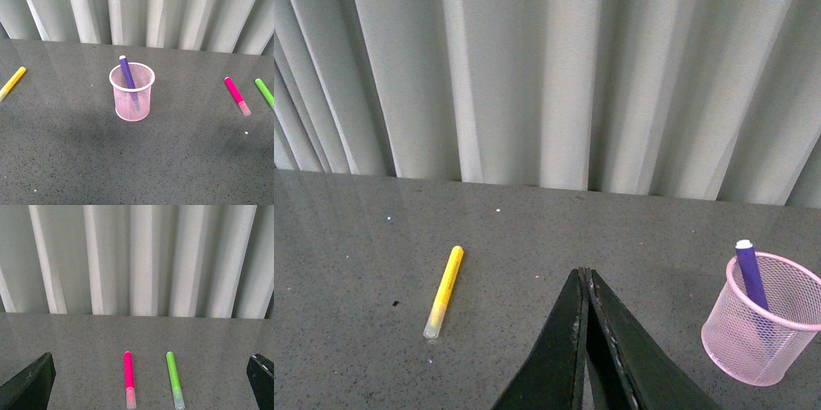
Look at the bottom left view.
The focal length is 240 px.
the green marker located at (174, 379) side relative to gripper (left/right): right
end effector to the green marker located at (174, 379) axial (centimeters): 23.2
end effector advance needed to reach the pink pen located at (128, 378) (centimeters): 23.4
